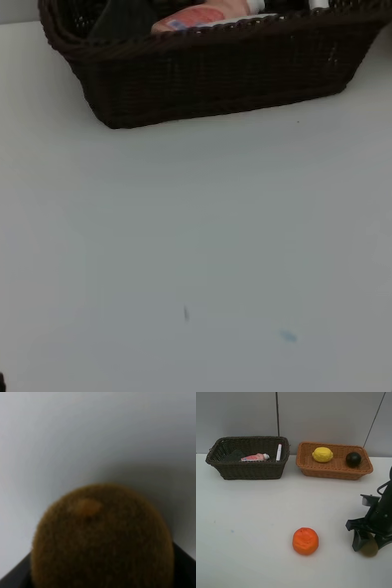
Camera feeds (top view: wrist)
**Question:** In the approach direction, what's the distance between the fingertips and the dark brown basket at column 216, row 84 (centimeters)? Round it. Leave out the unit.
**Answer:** 43

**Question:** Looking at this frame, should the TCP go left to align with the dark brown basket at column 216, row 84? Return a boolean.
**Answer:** false

